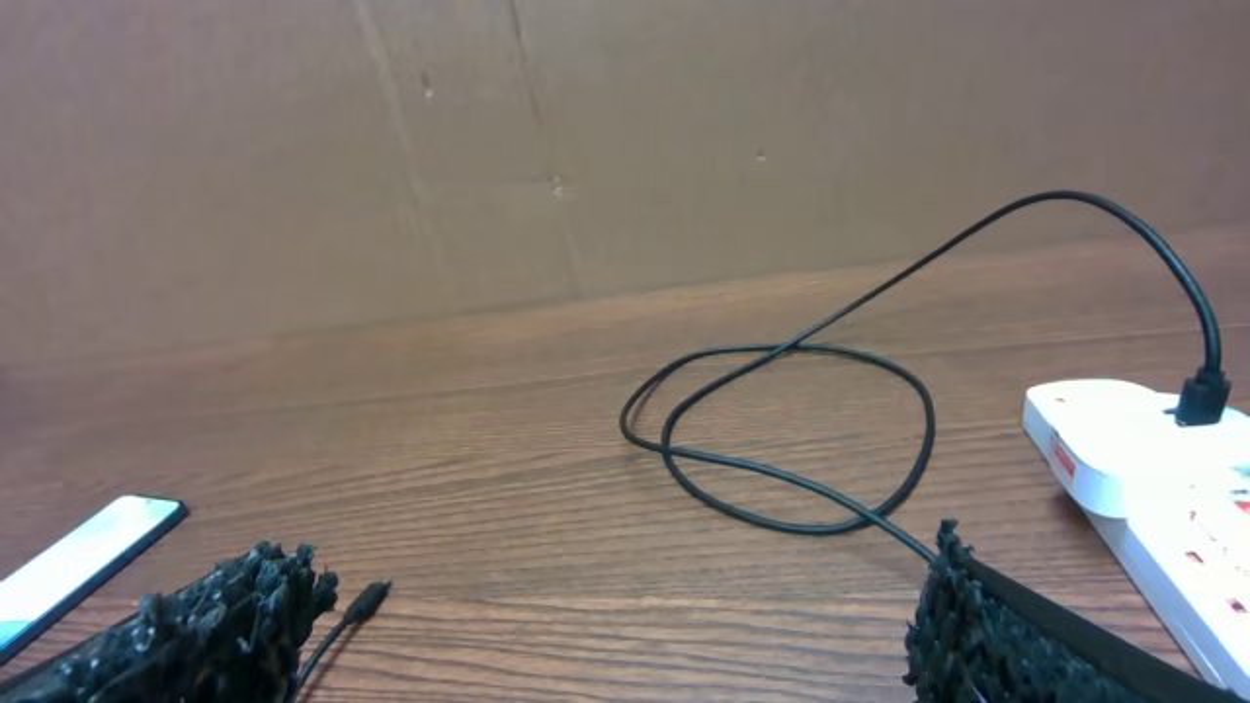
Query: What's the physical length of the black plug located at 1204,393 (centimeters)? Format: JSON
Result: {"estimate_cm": 2.4}
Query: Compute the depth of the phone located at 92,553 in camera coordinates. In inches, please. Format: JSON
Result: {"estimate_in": 16.4}
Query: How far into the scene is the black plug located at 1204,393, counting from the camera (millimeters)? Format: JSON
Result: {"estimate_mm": 267}
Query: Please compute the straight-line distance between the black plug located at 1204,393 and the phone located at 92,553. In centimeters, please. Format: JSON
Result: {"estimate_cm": 62.8}
